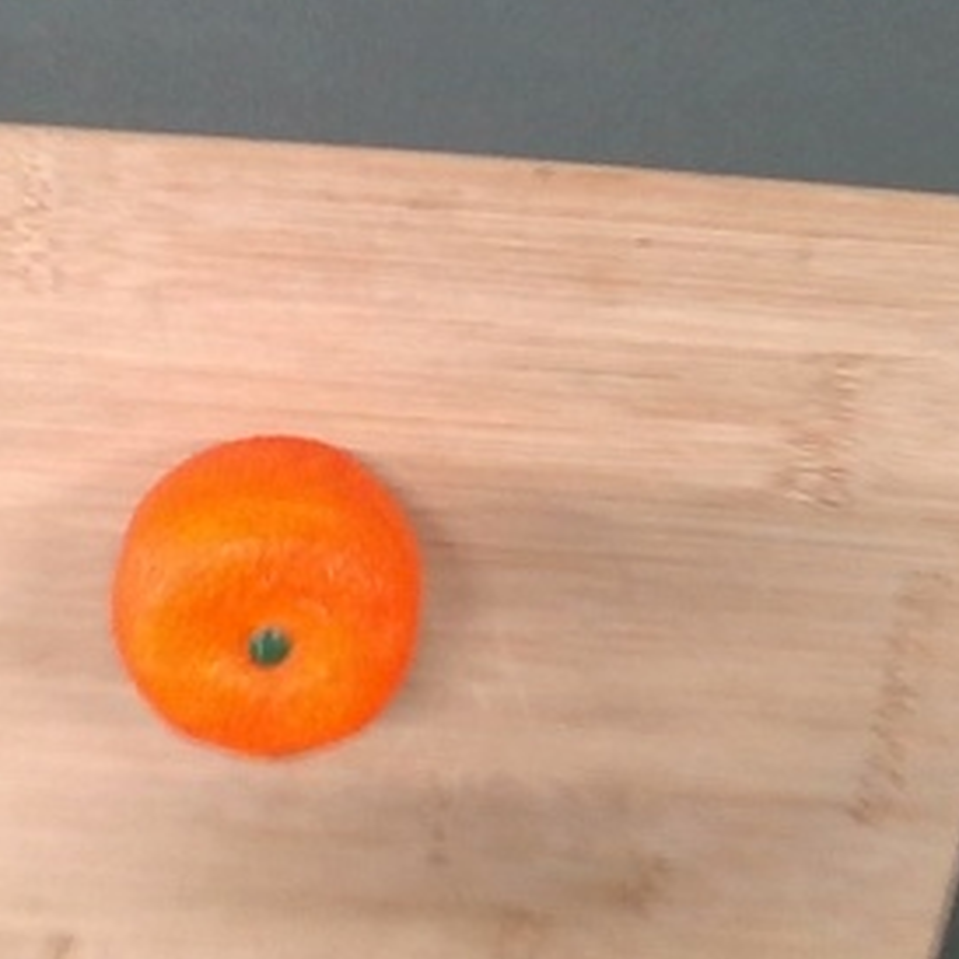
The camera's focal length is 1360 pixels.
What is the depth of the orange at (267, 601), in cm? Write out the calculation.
Real size: about 6.8 cm
Edge pixels: (248, 757), (287, 438)
Apparent size = sqrt((287 - 248)^2 + (757 - 438)^2) = 321 px
Depth = focal length * real size / apparent size = 1360 * 6.8 / 321 = 28.8 cm
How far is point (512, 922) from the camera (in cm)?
35.8
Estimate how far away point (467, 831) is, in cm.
34.9
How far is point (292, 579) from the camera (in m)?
0.272
